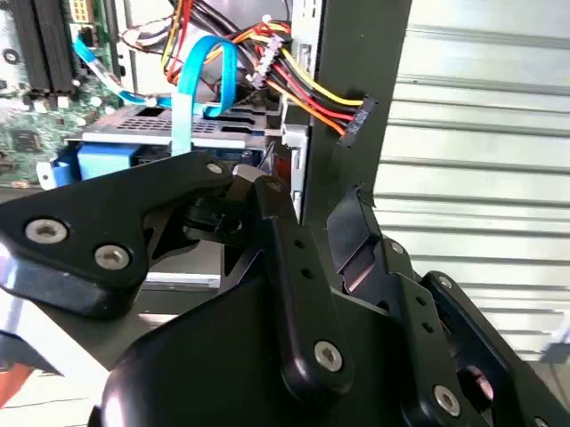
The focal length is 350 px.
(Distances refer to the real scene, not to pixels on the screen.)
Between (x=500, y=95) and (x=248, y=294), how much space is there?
361 mm

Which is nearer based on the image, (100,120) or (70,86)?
(100,120)

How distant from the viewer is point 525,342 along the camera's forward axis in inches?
19.53

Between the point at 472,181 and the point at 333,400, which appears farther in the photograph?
the point at 472,181

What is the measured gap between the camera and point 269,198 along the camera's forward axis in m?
0.11

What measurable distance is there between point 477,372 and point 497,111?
324mm

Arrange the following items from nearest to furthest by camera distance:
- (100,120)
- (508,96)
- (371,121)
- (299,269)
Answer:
1. (299,269)
2. (371,121)
3. (100,120)
4. (508,96)

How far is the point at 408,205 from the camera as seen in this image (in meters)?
0.39

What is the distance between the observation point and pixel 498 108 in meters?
0.34

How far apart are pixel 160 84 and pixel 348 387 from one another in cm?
31.3

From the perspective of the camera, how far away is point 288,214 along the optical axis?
10.5 cm

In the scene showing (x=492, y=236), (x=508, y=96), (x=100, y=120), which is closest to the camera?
(x=100, y=120)

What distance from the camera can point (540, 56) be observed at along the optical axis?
319 mm

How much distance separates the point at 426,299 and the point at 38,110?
33.3 centimetres

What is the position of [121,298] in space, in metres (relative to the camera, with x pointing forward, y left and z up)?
(0.065, 0.030, -0.016)

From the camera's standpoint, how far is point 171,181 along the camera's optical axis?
3.79 inches

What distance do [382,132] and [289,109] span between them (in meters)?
0.05

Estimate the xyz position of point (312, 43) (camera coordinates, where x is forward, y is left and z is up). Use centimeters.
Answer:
(15.5, -1.3, 7.5)

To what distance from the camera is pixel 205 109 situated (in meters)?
0.24

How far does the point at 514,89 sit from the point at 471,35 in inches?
2.78

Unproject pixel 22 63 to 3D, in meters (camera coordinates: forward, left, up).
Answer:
(0.290, 0.217, 0.123)

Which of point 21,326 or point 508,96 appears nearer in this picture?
point 21,326

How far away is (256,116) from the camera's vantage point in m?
0.26
